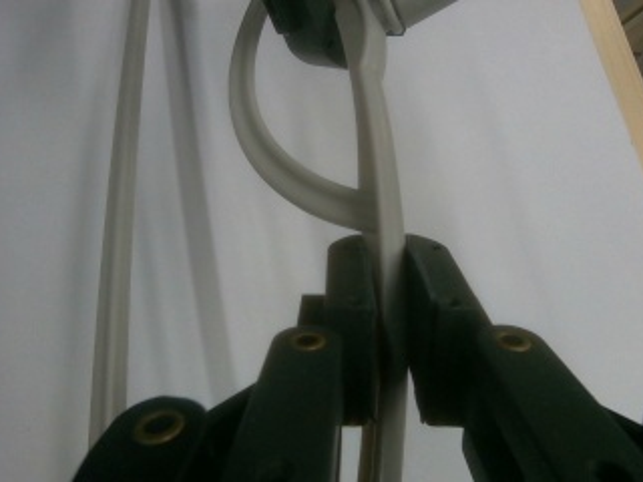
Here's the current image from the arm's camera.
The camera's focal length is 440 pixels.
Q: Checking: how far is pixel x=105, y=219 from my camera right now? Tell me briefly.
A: Estimated at 204 mm.
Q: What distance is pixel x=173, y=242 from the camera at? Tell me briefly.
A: Around 212 mm.
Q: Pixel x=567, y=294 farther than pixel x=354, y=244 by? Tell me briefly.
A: Pixel x=567, y=294 sits 192 mm further back.
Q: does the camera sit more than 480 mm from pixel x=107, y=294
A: no
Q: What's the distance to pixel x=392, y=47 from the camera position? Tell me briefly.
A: About 295 mm from the camera.
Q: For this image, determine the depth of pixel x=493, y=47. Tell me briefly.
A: 332 mm.
